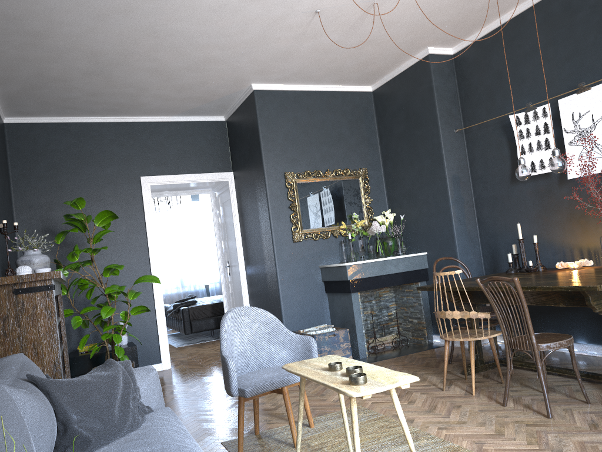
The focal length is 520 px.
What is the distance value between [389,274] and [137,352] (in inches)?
109

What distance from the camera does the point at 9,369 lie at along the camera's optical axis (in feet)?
7.13

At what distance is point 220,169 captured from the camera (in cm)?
659

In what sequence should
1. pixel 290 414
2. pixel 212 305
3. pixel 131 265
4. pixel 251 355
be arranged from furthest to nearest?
pixel 212 305 > pixel 131 265 > pixel 251 355 > pixel 290 414

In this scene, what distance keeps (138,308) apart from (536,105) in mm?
4012

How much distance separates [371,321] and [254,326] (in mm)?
2785

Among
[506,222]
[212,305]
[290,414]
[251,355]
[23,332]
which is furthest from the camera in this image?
[212,305]

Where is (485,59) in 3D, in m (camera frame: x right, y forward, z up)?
(1.76, 4.97, 1.66)

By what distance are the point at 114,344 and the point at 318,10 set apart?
11.3 feet

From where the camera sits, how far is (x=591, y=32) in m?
3.97

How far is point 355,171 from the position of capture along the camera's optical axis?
6.01m

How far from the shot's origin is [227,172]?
662 cm

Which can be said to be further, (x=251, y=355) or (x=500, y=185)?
(x=500, y=185)

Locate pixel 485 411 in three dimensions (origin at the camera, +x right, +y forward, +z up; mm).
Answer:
(1132, 3192, -1081)

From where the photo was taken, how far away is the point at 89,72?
15.6ft

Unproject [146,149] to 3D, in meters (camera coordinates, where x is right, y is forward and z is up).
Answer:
(-1.85, 6.25, 1.02)

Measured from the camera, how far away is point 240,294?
6.94 metres

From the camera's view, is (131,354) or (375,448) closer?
(375,448)

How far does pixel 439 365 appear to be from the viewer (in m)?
4.52

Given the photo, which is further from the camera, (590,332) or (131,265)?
(131,265)

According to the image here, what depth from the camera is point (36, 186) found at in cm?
574

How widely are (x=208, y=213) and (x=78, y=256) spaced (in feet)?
21.0

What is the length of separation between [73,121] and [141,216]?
1.31 m
